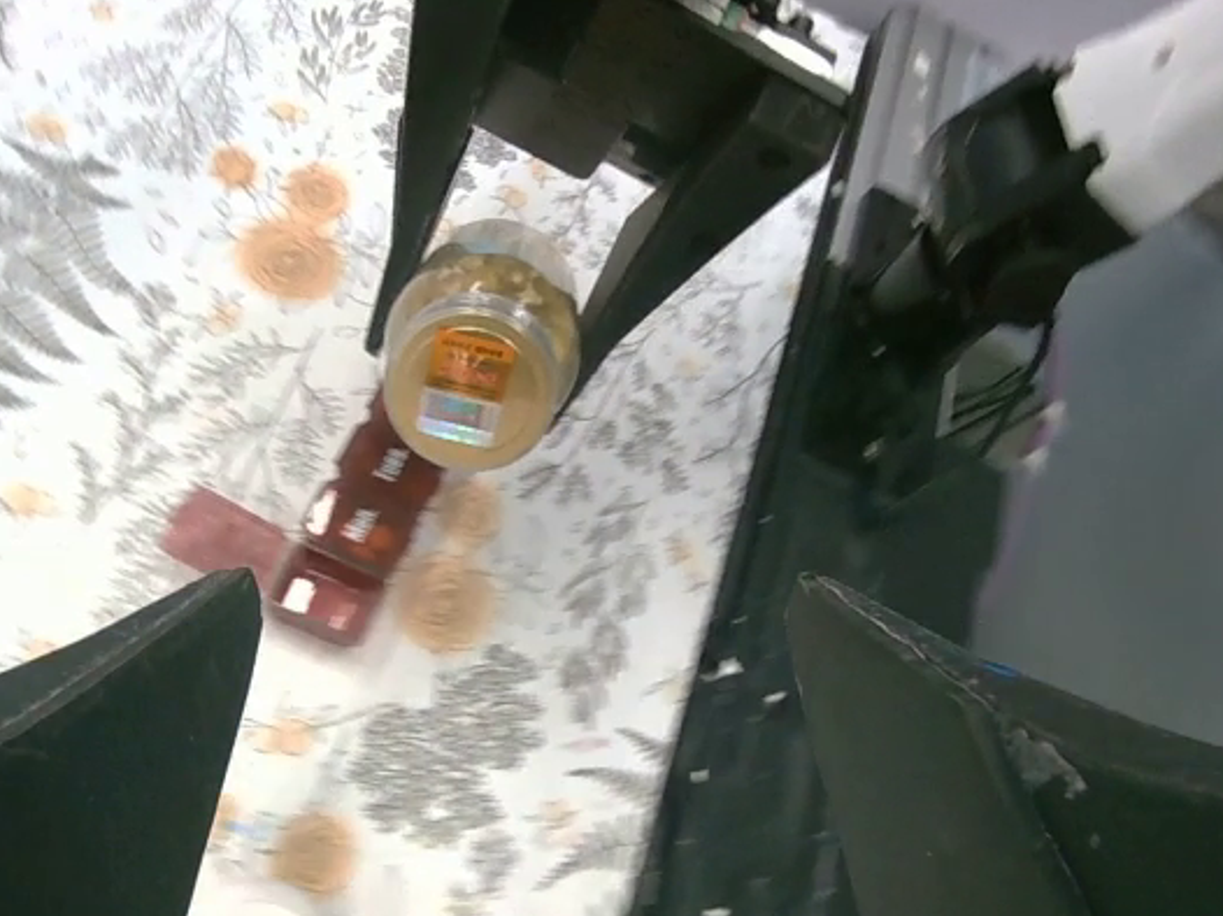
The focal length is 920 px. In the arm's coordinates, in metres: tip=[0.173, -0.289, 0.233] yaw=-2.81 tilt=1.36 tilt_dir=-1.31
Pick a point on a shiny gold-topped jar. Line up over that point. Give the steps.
Shiny gold-topped jar: at (482, 331)
Going straight down, the gripper lands at: (348, 787)
Error right in the picture ≈ -0.002 m
Error up in the picture ≈ 0.070 m
Picture right, in the arm's axes = (cos(yaw), sin(yaw)) = (cos(-2.81), sin(-2.81)) = (-0.946, -0.326)
Picture up, in the arm's axes = (-sin(yaw), cos(yaw)) = (0.326, -0.946)
Move = error right * picture right + error up * picture up = -0.002 * (-0.946, -0.326) + 0.070 * (0.326, -0.946) = (0.025, -0.066) m
Goal = tip + move = (0.173, -0.289) + (0.025, -0.066) = (0.198, -0.355) m
Length of the move = sqrt(0.025^2 + (-0.066)^2) = 0.071 m
Lined up already (within 0.02 m)? 0.071 >= 0.02, so no
